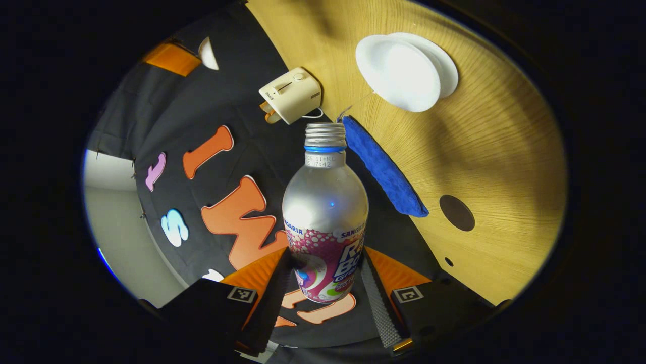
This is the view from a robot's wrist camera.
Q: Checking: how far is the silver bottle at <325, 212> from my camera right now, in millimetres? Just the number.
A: 86
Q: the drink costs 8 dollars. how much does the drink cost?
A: the drink costs 8 dollars.
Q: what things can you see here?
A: i can see a metal bottle, a cream toaster-like thing, white dishes, a blue cloth, a wooden table and some big colorful letters on dark fabric.
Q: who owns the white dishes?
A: i can't tell who owns the white dishes from a photo.
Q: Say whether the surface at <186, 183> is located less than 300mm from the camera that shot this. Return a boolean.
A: False
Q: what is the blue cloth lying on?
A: the blue cloth is lying on the wooden table.
